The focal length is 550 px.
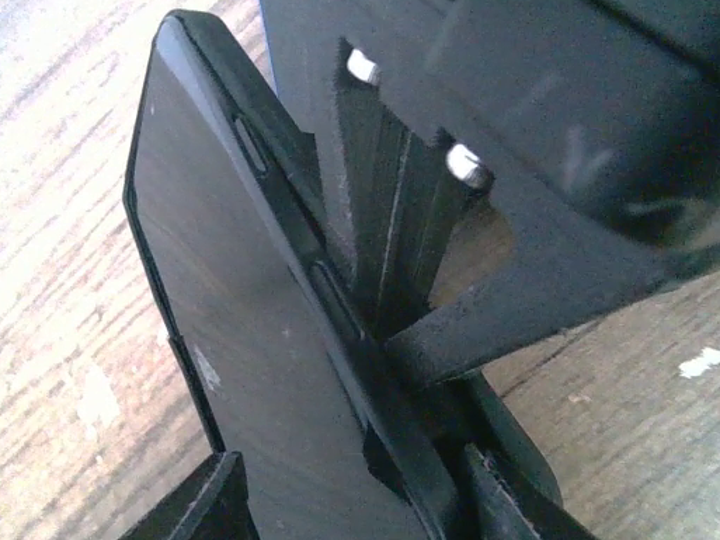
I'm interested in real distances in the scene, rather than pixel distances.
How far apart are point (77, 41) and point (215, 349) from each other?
172 mm

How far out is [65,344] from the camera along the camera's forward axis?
0.607ft

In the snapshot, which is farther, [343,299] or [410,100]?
[343,299]

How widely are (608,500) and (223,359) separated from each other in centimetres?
9.5

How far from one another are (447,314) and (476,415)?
0.025 metres

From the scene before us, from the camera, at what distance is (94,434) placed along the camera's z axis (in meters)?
0.169

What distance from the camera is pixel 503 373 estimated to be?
130 millimetres

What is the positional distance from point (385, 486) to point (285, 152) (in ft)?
0.224

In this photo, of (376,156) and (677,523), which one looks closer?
(376,156)

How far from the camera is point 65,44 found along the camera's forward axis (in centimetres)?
23.8

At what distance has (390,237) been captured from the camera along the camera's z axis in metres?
0.097

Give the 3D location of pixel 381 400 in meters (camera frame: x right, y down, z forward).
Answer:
(0.003, 0.022, 0.091)

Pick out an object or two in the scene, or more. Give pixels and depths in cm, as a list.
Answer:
- black phone [260, 363]: 12.5 cm

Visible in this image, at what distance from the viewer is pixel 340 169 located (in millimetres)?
87

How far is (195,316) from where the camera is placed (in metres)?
0.152

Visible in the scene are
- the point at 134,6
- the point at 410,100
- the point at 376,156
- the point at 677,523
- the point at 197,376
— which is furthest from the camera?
the point at 134,6

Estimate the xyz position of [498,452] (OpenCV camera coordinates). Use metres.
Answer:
(0.022, 0.029, 0.088)

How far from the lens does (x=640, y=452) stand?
11.5 centimetres
